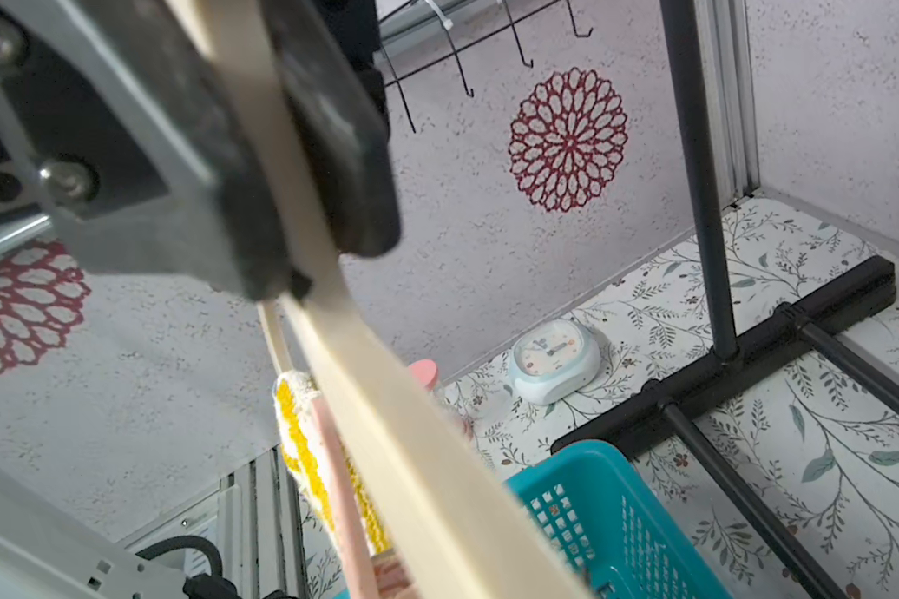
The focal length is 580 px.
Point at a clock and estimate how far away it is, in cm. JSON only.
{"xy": [554, 357], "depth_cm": 67.1}
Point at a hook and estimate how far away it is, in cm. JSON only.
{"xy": [502, 3], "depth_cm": 62.1}
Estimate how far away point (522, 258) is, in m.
0.792
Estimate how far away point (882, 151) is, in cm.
64.3
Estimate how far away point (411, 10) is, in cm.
58.6
